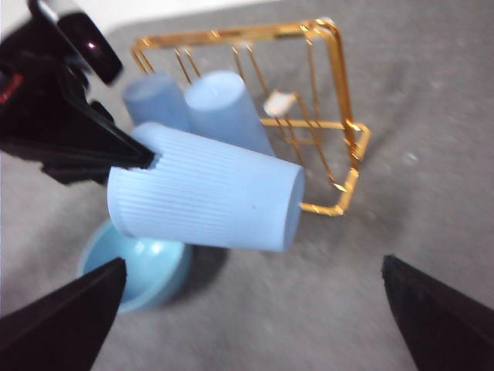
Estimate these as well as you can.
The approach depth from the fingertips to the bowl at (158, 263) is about 22.9 centimeters.
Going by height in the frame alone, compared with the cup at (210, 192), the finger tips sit lower.
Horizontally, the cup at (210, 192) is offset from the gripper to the left.
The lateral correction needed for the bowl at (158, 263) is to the left.
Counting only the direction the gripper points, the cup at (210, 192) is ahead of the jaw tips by 9.0 centimeters.
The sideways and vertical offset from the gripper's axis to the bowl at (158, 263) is 10.6 centimeters left and 15.2 centimeters down.
